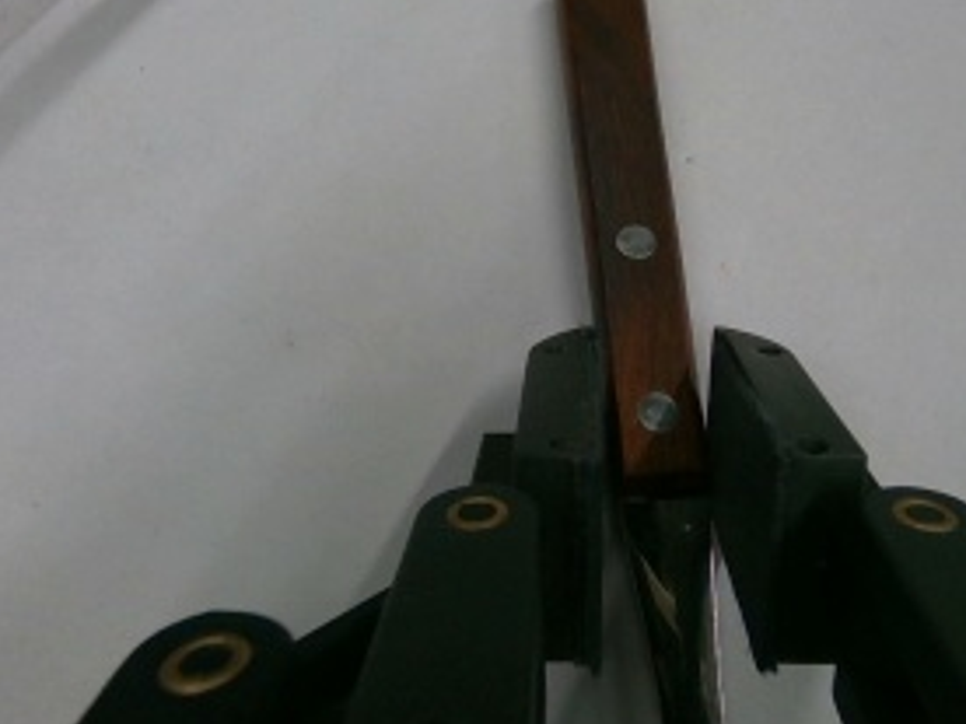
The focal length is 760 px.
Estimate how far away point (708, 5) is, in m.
0.146
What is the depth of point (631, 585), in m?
0.088
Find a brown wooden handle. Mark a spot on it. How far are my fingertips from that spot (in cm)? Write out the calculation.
Where the fingertips would meet: at (652, 396), depth ~ 11.4 cm
Brown wooden handle: at (631, 239), depth ~ 9.9 cm
Ahead = object depth - fingertip depth = 9.9 - 11.4 = -1.5 cm
Right of the fingertips ~ -0.4 cm
Down from the fingertips ~ -2.1 cm
Distance = sqrt(ahead**2 + right**2 + down**2) = sqrt((-1.5)**2 + (-0.4)**2 + (-2.1)**2) = 2.6 cm
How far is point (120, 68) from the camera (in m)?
0.136
